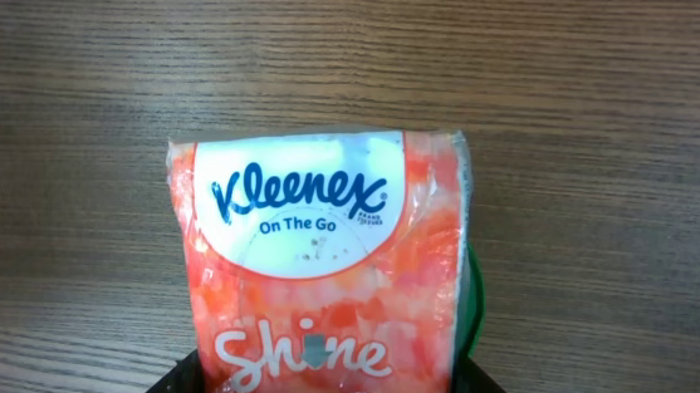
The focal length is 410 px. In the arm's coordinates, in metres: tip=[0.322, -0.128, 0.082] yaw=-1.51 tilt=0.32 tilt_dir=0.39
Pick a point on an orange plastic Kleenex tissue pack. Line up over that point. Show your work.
Orange plastic Kleenex tissue pack: at (324, 289)
Where the gripper would land: (322, 371)
Gap right in the picture: about 0.003 m
Gap up in the picture: about 0.026 m
Picture right, in the arm's axes = (cos(yaw), sin(yaw)) = (cos(-1.51), sin(-1.51)) = (0.061, -0.998)
Picture up, in the arm's axes = (-sin(yaw), cos(yaw)) = (0.998, 0.061)
Move = gap right * picture right + gap up * picture up = 0.003 * (0.061, -0.998) + 0.026 * (0.998, 0.061) = (0.026, -0.001) m
Goal = tip + move = (0.322, -0.128) + (0.026, -0.001) = (0.348, -0.129) m
Length of the move = sqrt(0.026^2 + (-0.001)^2) = 0.026 m
Lined up before moving (within 0.02 m)? 0.026 >= 0.02, so no
